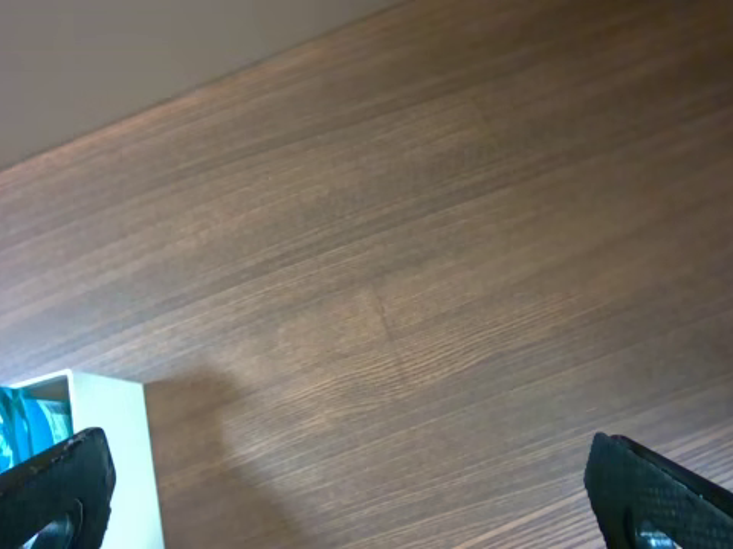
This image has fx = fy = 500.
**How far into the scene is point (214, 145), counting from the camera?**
51.4 cm

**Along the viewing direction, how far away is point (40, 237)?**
49.8 cm

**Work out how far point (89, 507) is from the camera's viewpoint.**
8.5 cm

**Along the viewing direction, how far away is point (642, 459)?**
8.0 cm

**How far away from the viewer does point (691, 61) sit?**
49.7 cm

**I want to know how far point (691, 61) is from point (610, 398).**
35.4 cm

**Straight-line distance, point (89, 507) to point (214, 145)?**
47.7 cm

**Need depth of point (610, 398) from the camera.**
40.3 cm

